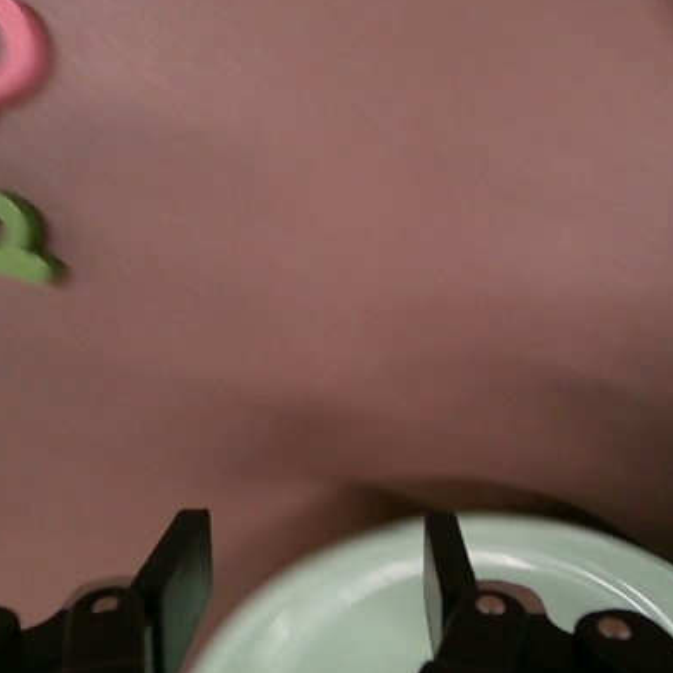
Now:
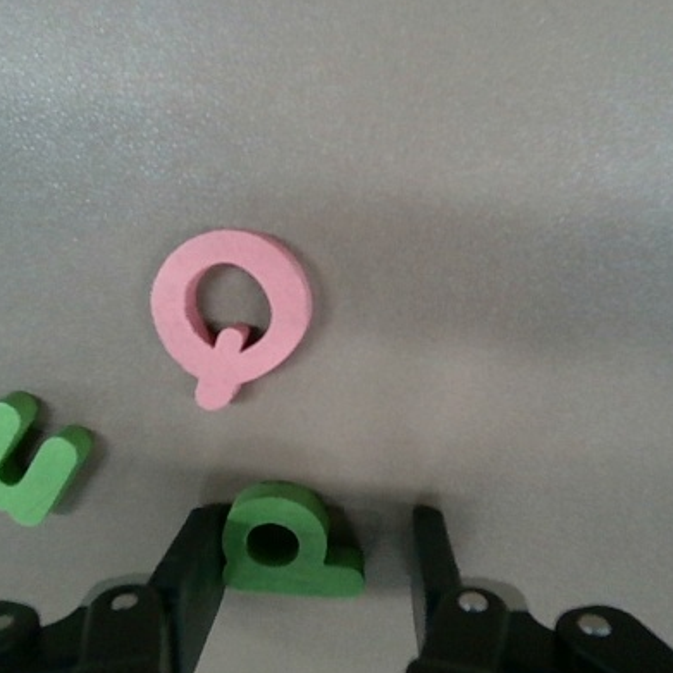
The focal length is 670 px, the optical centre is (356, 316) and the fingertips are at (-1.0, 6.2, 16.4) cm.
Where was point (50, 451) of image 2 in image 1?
out of view
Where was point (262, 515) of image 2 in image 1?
out of view
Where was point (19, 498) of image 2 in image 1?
out of view
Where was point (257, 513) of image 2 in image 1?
out of view
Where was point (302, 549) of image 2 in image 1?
[9, 236]
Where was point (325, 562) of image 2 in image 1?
[25, 251]
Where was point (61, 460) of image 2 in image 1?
out of view
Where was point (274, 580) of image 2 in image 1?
out of view
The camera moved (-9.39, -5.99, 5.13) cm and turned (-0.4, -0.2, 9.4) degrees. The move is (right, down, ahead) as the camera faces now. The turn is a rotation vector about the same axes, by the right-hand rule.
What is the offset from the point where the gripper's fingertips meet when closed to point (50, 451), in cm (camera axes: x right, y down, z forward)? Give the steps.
Match in image 1: out of view, so can't triangulate
Depth ≈ 14.6 cm
Right of the camera = (x - centre x) × depth / focal length = (50 - 356) × 14.6 / 670 = -6.7 cm
Down from the camera = (y - centre y) × depth / focal length = (451 - 316) × 14.6 / 670 = 2.9 cm
From the fingertips = (right, down, depth) - fingertips = (-6.7, 2.9, 14.6) - (-1.0, 6.2, 16.4) = (-5.7, -3.3, -1.8) cm
Between the fingers? no
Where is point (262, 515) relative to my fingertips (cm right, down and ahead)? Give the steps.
Match in image 1: out of view, so can't triangulate
Depth ≈ 14.8 cm
Right of the camera = (x - centre x) × depth / focal length = (262 - 356) × 14.8 / 670 = -2.1 cm
Down from the camera = (y - centre y) × depth / focal length = (515 - 316) × 14.8 / 670 = 4.4 cm
From the fingertips = (right, down, depth) - fingertips = (-2.1, 4.4, 14.8) - (-1.0, 6.2, 16.4) = (-1.1, -1.8, -1.6) cm
Between the fingers? no
